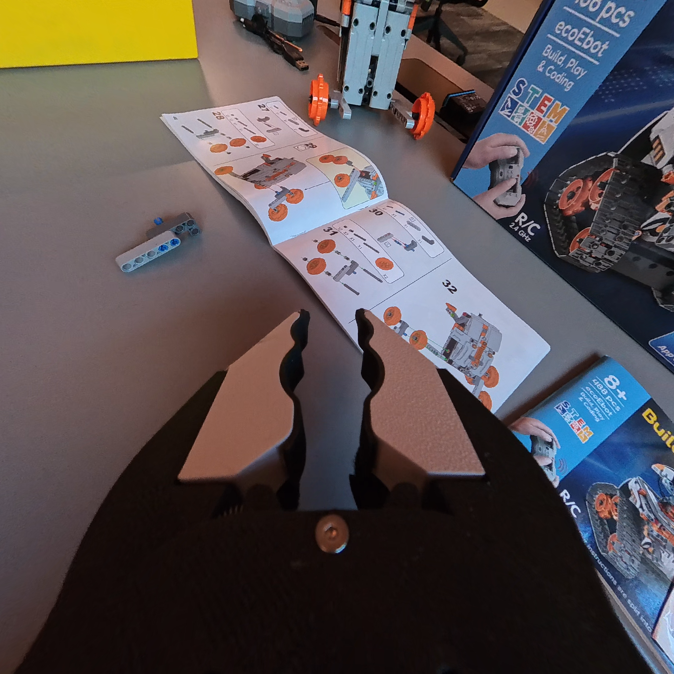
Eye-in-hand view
How much distance lies between the open instruction booklet at x=346, y=237 and the grey table at x=91, y=346, point to point, in cm?

My estimate is 17.8 cm.

Need depth of the spot at pixel x=74, y=371 from the camera. Answer in cm.

The camera is 14.8 cm from the spot at pixel x=74, y=371.

Work out how far the grey table at x=91, y=346 is from the camera's viewpoint. Answer in cm.

About 15.6 cm from the camera.

Depth reading at the blue product box at x=583, y=146, in cm?

I'd say 20.2 cm.

how far away is the open instruction booklet at x=346, y=237 from the camera in this shot
Answer in cm.

22.1 cm or so.

